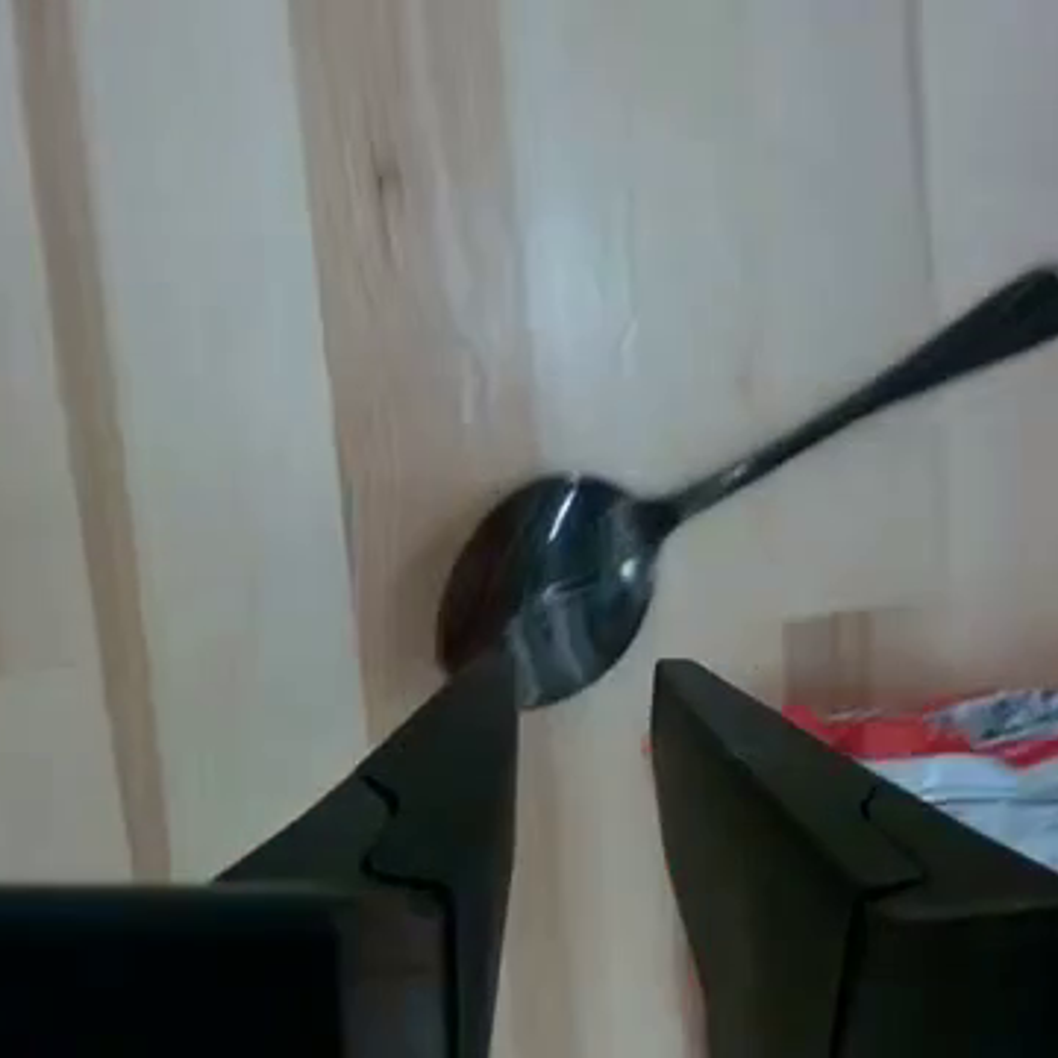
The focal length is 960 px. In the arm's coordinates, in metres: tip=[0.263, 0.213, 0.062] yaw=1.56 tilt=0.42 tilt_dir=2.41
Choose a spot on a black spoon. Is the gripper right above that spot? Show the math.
Black spoon: at (571, 574)
Where the gripper would land: (459, 623)
Offset right in the picture ≈ 0.019 m
Offset up in the picture ≈ 0.009 m
Picture right, in the arm's axes = (cos(yaw), sin(yaw)) = (cos(1.56), sin(1.56)) = (0.011, 1.000)
Picture up, in the arm's axes = (-sin(yaw), cos(yaw)) = (-1.000, 0.011)
Move = offset right · picture right + offset up · picture up = 0.019 · (0.011, 1.000) + 0.009 · (-1.000, 0.011) = (-0.009, 0.019) m
New position = tip + move = (0.263, 0.213) + (-0.009, 0.019) = (0.254, 0.232) m
Distance to move = √((-0.009)² + 0.019²) = 0.021 m
Lined up (within 0.02 m)? 0.021 ≥ 0.02, so no
